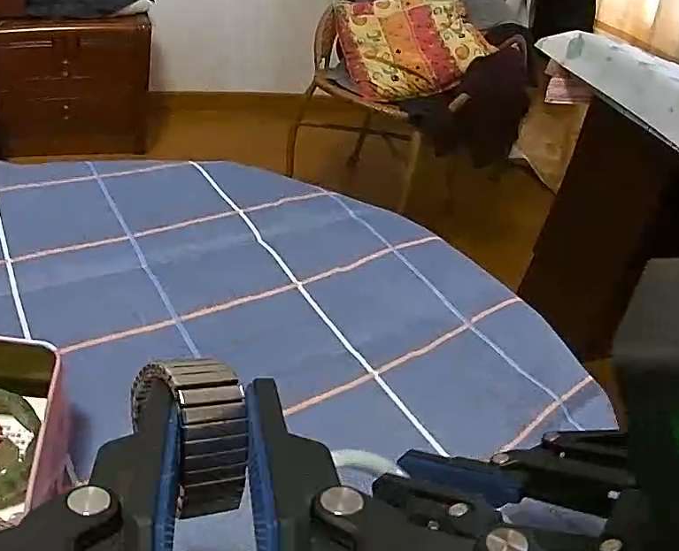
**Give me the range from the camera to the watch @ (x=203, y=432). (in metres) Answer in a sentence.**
The watch @ (x=203, y=432) lies at roughly 0.11 m from the camera.

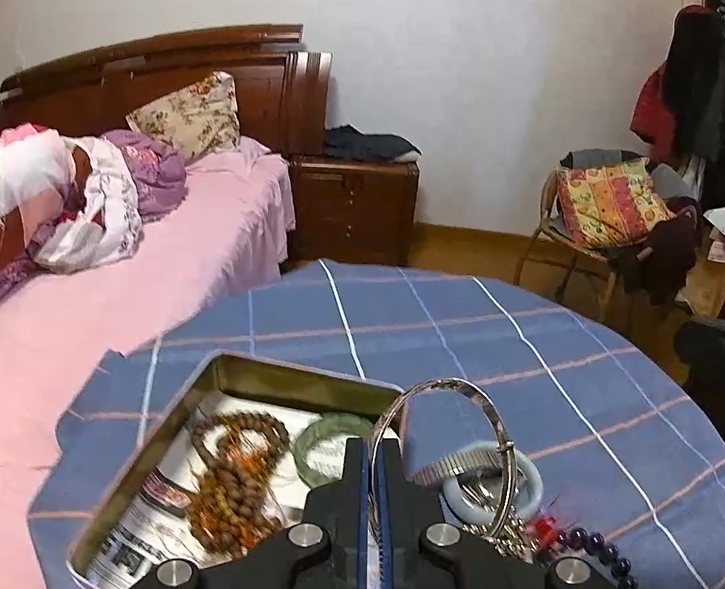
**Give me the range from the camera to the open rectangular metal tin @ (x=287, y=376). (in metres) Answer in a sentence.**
The open rectangular metal tin @ (x=287, y=376) lies at roughly 0.30 m from the camera.

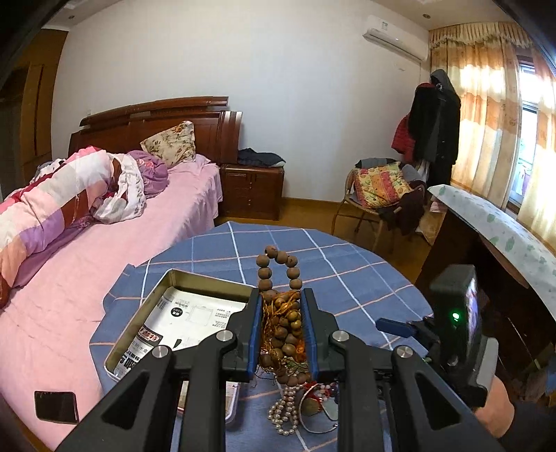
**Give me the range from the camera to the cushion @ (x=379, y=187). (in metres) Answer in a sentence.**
The cushion @ (x=379, y=187) lies at roughly 1.41 m from the camera.

